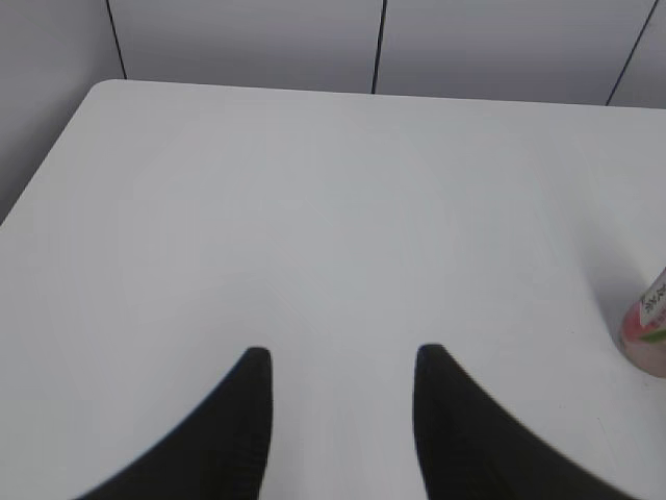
| the spot at pixel (282, 419) depth (from camera) | 37.9 cm. |
| viewer distance to the spot at pixel (352, 48) | 75.1 cm. |
| camera range gap the spot at pixel (534, 158) over the spot at pixel (399, 214) | 9.0 cm. |
| the spot at pixel (276, 446) distance from viewpoint | 36.3 cm. |
| nearer the camera, the spot at pixel (411, 241) or the spot at pixel (474, 93) | The spot at pixel (411, 241). |
